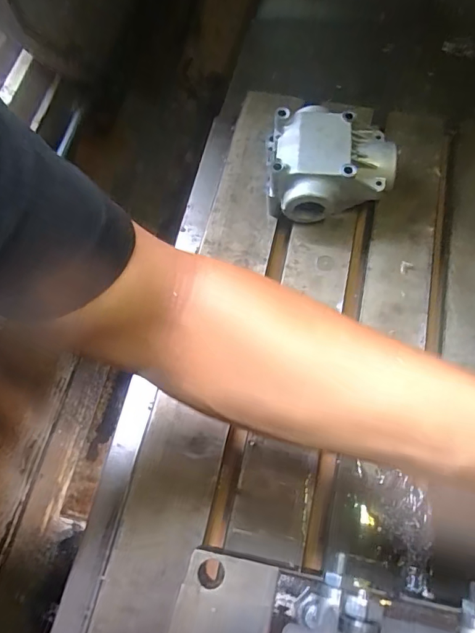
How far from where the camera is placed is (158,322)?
0.269 m

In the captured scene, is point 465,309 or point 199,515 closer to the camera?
point 199,515

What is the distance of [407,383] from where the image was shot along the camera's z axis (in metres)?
0.234

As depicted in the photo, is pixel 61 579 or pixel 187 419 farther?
pixel 61 579

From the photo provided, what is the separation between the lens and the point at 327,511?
1.471 ft

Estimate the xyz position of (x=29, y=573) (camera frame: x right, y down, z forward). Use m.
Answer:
(-0.406, 0.509, 0.922)

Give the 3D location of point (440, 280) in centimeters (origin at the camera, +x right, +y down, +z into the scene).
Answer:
(25.1, -4.4, 53.4)

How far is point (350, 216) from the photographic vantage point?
0.567 m

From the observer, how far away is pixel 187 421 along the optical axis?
0.494m

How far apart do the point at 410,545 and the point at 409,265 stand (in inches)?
12.29

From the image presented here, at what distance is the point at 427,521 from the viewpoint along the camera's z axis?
428mm

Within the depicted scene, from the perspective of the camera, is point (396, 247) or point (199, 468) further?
point (396, 247)

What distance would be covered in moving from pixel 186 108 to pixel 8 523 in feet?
3.811

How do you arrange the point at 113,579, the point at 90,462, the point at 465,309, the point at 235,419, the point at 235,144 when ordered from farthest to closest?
1. the point at 90,462
2. the point at 235,144
3. the point at 465,309
4. the point at 113,579
5. the point at 235,419

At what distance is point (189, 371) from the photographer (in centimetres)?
27.6

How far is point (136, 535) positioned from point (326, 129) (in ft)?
1.619

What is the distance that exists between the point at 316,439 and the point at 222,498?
0.817 ft

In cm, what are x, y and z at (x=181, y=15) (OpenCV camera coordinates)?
(-16.8, -94.7, 144.5)

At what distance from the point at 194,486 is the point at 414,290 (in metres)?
0.332

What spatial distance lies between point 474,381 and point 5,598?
1.025 m

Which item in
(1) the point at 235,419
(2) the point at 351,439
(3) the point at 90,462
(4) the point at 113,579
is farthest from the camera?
(3) the point at 90,462

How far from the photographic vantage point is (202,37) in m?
1.470

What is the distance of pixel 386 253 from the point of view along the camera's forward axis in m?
0.550
